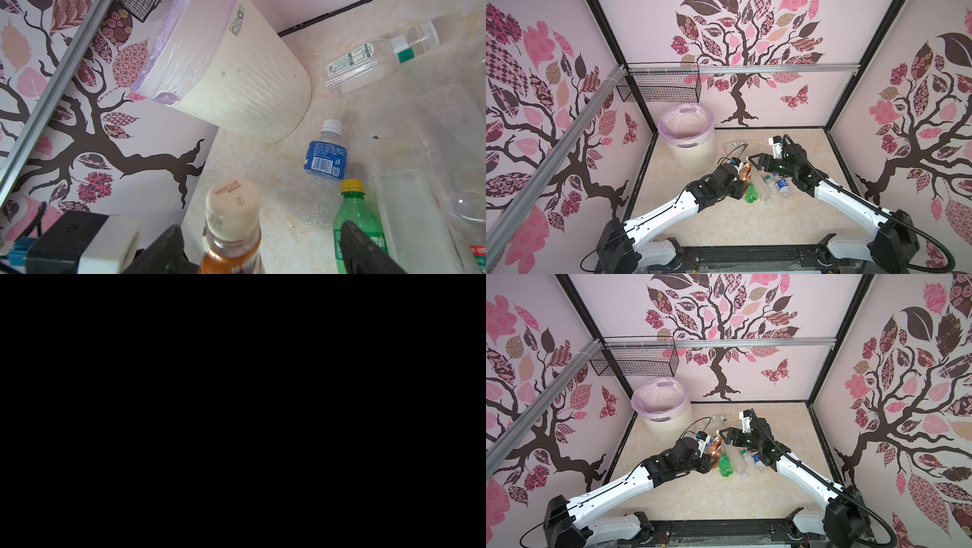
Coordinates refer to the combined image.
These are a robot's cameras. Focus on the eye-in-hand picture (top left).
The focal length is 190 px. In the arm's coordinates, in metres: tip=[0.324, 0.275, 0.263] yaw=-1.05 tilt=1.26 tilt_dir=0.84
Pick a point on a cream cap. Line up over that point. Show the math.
Cream cap: pixel (233, 206)
Spot straight below the gripper: (398, 259)
Error right in the picture ≈ -0.021 m
Error up in the picture ≈ 0.016 m
Picture right, in the arm's axes = (cos(yaw), sin(yaw)) = (cos(-1.05), sin(-1.05)) = (0.498, -0.867)
Picture up, in the arm's axes = (-sin(yaw), cos(yaw)) = (0.867, 0.498)
Move = error right · picture right + error up · picture up = -0.021 · (0.498, -0.867) + 0.016 · (0.867, 0.498) = (0.003, 0.026) m
New position = tip + move = (0.324, 0.275) + (0.003, 0.026) = (0.327, 0.301) m
Distance to move = √(0.003² + 0.026²) = 0.026 m
Already lined up (within 0.02 m)? 0.026 ≥ 0.02, so no
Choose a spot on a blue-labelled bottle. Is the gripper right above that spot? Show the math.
Blue-labelled bottle: pixel (323, 163)
Spot straight below the gripper: (398, 259)
Error right in the picture ≈ -0.039 m
Error up in the picture ≈ 0.115 m
Picture right, in the arm's axes = (cos(yaw), sin(yaw)) = (cos(-1.05), sin(-1.05)) = (0.498, -0.867)
Picture up, in the arm's axes = (-sin(yaw), cos(yaw)) = (0.867, 0.498)
Move = error right · picture right + error up · picture up = -0.039 · (0.498, -0.867) + 0.115 · (0.867, 0.498) = (0.080, 0.091) m
New position = tip + move = (0.324, 0.275) + (0.080, 0.091) = (0.404, 0.366) m
Distance to move = √(0.080² + 0.091²) = 0.121 m
Lined up (within 0.02 m)? 0.121 ≥ 0.02, so no
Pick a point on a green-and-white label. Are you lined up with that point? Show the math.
Green-and-white label: pixel (353, 59)
Spot straight below the gripper: (398, 259)
Error right in the picture ≈ 0.056 m, after correcting for the viewing angle (in raw pixels, the point is left of the landing spot)
Error up in the picture ≈ 0.259 m
Picture right, in the arm's axes = (cos(yaw), sin(yaw)) = (cos(-1.05), sin(-1.05)) = (0.498, -0.867)
Picture up, in the arm's axes = (-sin(yaw), cos(yaw)) = (0.867, 0.498)
Move = error right · picture right + error up · picture up = 0.056 · (0.498, -0.867) + 0.259 · (0.867, 0.498) = (0.252, 0.080) m
New position = tip + move = (0.324, 0.275) + (0.252, 0.080) = (0.576, 0.355) m
Distance to move = √(0.252² + 0.080²) = 0.264 m
Lined up (within 0.02 m)? 0.264 ≥ 0.02, so no
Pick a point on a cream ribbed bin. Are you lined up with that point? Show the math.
Cream ribbed bin: pixel (241, 90)
Spot straight below the gripper: (398, 259)
Error right in the picture ≈ -0.102 m
Error up in the picture ≈ 0.224 m
Picture right, in the arm's axes = (cos(yaw), sin(yaw)) = (cos(-1.05), sin(-1.05)) = (0.498, -0.867)
Picture up, in the arm's axes = (-sin(yaw), cos(yaw)) = (0.867, 0.498)
Move = error right · picture right + error up · picture up = -0.102 · (0.498, -0.867) + 0.224 · (0.867, 0.498) = (0.143, 0.200) m
New position = tip + move = (0.324, 0.275) + (0.143, 0.200) = (0.467, 0.475) m
Distance to move = √(0.143² + 0.200²) = 0.246 m
Lined up (within 0.02 m)? 0.246 ≥ 0.02, so no
